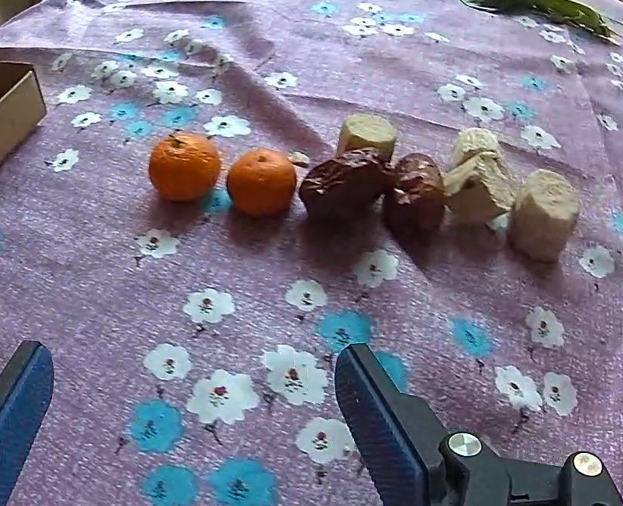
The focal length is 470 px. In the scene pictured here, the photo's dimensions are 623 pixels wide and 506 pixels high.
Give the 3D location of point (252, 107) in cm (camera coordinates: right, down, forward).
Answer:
(-3.5, -9.0, 27.8)

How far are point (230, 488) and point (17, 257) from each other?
0.16 m

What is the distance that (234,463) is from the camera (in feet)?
0.50

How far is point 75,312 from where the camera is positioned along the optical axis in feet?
0.61

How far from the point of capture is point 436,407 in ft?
0.53

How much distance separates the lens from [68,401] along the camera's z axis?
161 mm

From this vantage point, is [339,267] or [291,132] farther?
[291,132]

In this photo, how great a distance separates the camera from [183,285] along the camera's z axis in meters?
0.20

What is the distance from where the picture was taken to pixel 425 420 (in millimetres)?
89

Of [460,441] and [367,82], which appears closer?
[460,441]

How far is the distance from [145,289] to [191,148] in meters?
0.07

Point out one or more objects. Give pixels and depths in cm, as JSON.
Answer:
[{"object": "floral bedspread", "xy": [200, 323], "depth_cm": 18.9}]

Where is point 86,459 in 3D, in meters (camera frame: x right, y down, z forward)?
(-0.080, 0.080, 0.148)

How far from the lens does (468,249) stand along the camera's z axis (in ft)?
0.71

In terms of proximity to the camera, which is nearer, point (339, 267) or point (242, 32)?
point (339, 267)

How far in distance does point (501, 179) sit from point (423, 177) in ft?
0.14

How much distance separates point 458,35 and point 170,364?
1.137 feet

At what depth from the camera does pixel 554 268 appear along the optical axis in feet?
0.70
